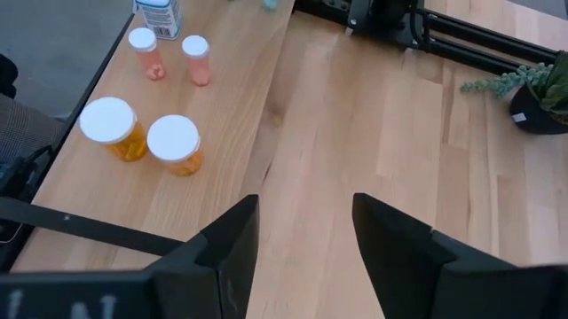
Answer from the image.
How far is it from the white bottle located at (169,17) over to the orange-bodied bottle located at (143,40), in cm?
Roughly 6.2 cm in a straight line.
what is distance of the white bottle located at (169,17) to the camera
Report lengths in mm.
Depth: 338 mm.
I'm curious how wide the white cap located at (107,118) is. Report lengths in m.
About 0.042 m.
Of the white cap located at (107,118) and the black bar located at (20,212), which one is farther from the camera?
The white cap is deeper.
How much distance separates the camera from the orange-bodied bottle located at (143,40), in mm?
Roughly 296 mm.
